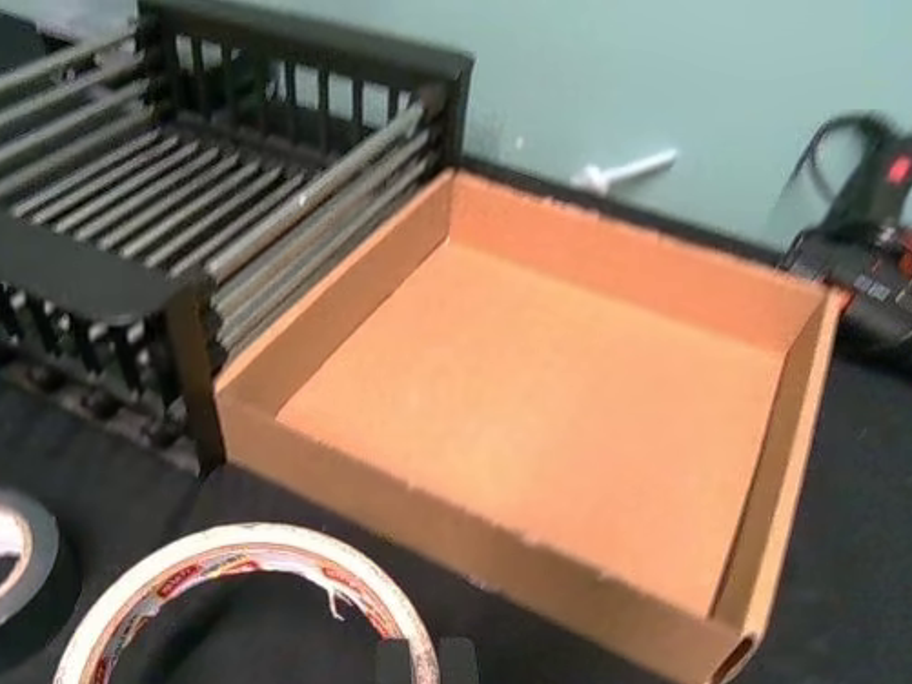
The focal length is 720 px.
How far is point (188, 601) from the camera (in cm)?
24.6
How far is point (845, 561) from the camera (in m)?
0.269
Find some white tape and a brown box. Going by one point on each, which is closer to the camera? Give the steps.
White tape: at (246, 548), depth ~ 19.3 cm
Brown box: at (559, 397), depth ~ 32.6 cm
Depths: 19.3 < 32.6
Closer: white tape
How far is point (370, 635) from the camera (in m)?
0.239
